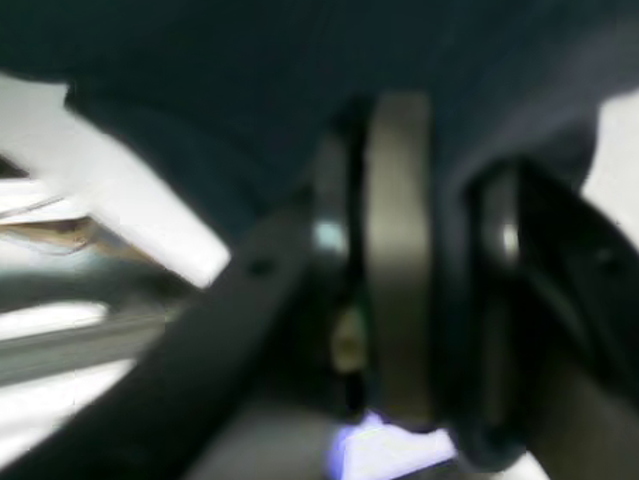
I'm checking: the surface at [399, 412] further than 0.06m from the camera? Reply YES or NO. YES
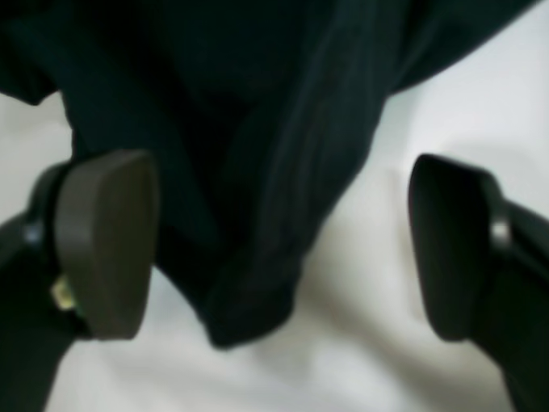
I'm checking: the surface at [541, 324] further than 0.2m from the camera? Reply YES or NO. NO
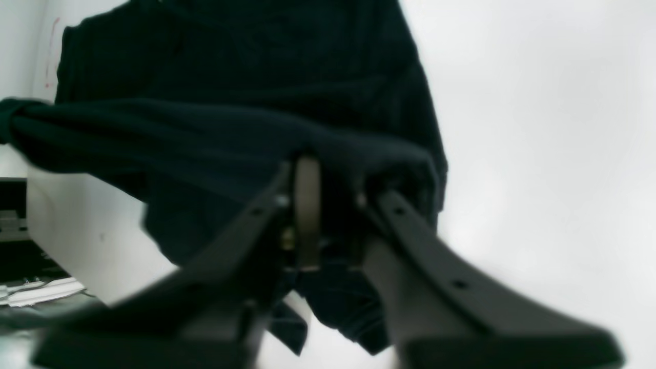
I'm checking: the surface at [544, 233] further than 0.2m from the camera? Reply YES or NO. NO
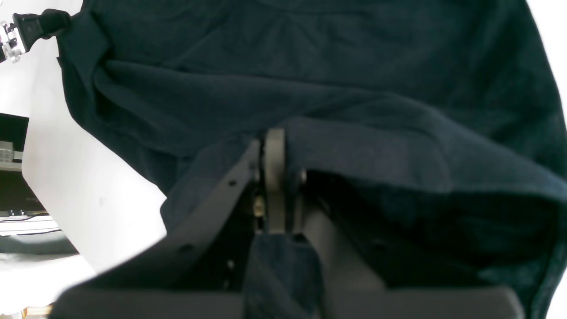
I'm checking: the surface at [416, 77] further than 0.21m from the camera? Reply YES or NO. NO
